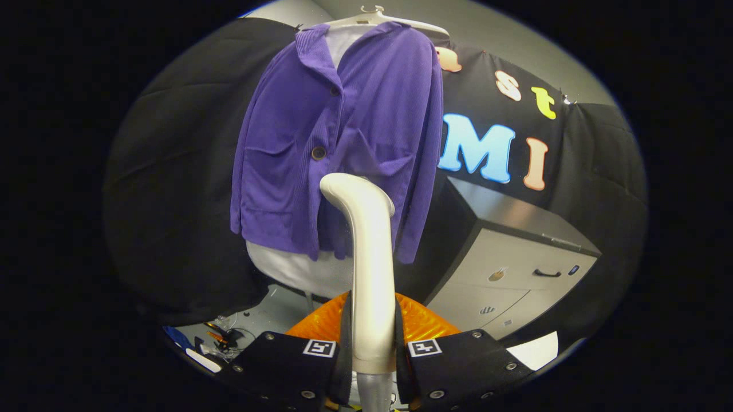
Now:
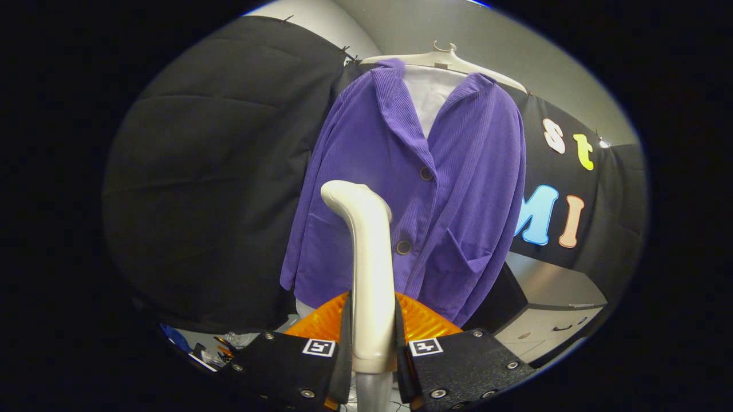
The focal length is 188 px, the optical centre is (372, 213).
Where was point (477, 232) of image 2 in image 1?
[392, 133]
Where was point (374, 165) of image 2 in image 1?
[294, 96]
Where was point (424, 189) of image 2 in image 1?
[332, 102]
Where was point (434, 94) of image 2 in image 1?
[350, 41]
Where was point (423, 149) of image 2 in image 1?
[329, 74]
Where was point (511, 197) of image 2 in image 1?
[424, 103]
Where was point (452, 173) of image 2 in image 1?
[358, 88]
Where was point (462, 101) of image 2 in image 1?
[369, 40]
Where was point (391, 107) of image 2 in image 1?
[309, 54]
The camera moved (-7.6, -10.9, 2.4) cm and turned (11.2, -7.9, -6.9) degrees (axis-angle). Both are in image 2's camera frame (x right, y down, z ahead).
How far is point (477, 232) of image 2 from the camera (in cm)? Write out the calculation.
In image 1: (392, 133)
Lens distortion: too large to triangulate
Estimated depth ≈ 24.4 cm
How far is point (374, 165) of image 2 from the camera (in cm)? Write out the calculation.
In image 1: (294, 96)
Lens distortion: too large to triangulate
Estimated depth ≈ 27.8 cm
